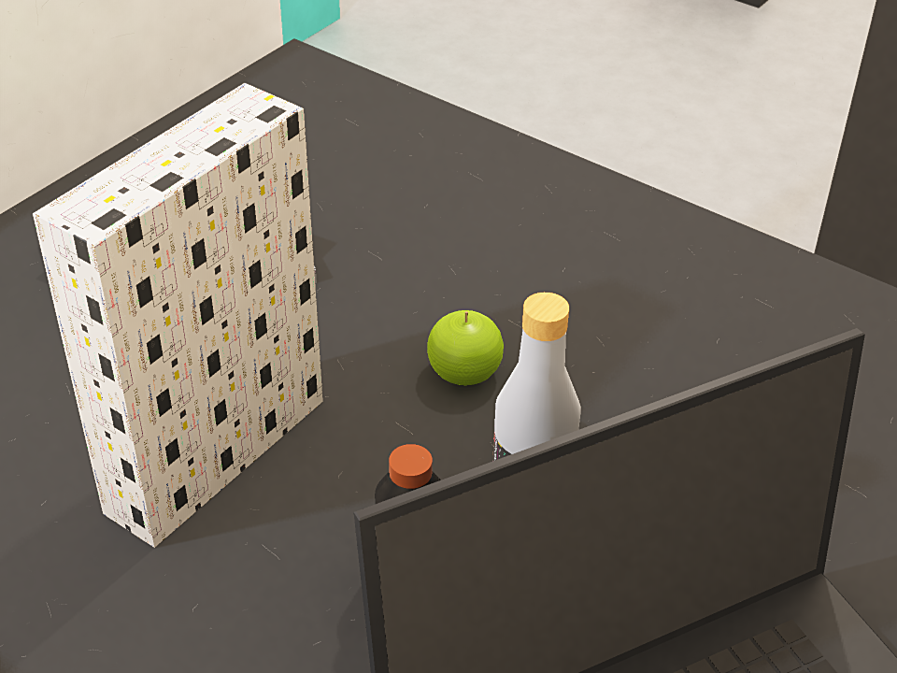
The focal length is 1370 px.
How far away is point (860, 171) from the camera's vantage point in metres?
2.483

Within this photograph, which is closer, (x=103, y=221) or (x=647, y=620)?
(x=103, y=221)

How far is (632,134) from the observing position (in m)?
3.153

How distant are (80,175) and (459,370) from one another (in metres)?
0.503

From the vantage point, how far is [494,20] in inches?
139.40

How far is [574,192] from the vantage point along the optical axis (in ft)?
4.559

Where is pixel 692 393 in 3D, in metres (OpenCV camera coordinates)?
(0.151, 0.035, 0.843)

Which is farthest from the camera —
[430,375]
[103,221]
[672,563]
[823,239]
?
[823,239]

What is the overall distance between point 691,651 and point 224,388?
0.391 m

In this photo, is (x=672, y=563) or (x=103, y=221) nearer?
(x=103, y=221)

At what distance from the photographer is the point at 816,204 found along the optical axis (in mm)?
2960

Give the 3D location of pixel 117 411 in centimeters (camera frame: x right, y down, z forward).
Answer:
(-23.0, 5.2, 95.0)

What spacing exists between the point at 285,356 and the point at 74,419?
200 mm

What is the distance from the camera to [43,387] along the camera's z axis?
116.7 centimetres

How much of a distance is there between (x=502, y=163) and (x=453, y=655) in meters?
0.682

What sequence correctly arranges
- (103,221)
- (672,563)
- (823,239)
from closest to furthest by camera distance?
1. (103,221)
2. (672,563)
3. (823,239)

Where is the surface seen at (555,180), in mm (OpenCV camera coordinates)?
(110, -160, 1404)

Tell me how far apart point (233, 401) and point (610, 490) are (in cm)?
33.2

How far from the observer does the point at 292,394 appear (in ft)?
3.652

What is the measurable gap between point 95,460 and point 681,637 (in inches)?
17.61

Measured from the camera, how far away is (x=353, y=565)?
102.9 cm

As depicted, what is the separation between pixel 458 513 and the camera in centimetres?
79.8
